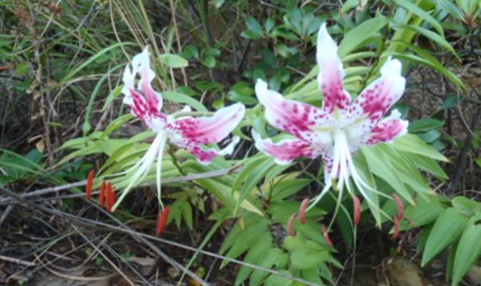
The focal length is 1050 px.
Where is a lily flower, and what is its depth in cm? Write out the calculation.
Pixel: (335, 119)
Edges: (263, 152), (405, 84)
Size in the image = sqrt((405 - 263)**2 + (152 - 84)**2) = 157 px
True size ~ 12.0 cm
Depth = focal length * true size / size in the image = 1050 * 12.0 / 157 = 80.3 cm
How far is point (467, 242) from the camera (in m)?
0.90
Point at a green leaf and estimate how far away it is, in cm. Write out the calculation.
Pixel: (426, 61)
Edges: (392, 41), (465, 86)
Size in the image = sqrt((465 - 392)**2 + (86 - 41)**2) = 86 px
True size ~ 6.9 cm
Depth = focal length * true size / size in the image = 1050 * 6.9 / 86 = 84.2 cm
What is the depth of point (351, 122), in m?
0.81
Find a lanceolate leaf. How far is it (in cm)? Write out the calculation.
Pixel: (444, 233)
Edges: (422, 264), (459, 211)
Size in the image = sqrt((459 - 422)**2 + (264 - 211)**2) = 65 px
True size ~ 5.6 cm
Depth = focal length * true size / size in the image = 1050 * 5.6 / 65 = 90.5 cm
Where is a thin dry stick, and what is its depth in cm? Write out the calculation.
Pixel: (165, 181)
Edges: (21, 194), (239, 169)
Size in the image = sqrt((239 - 21)**2 + (194 - 169)**2) = 219 px
True size ~ 19.0 cm
Depth = focal length * true size / size in the image = 1050 * 19.0 / 219 = 91.1 cm
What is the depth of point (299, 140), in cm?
82.3
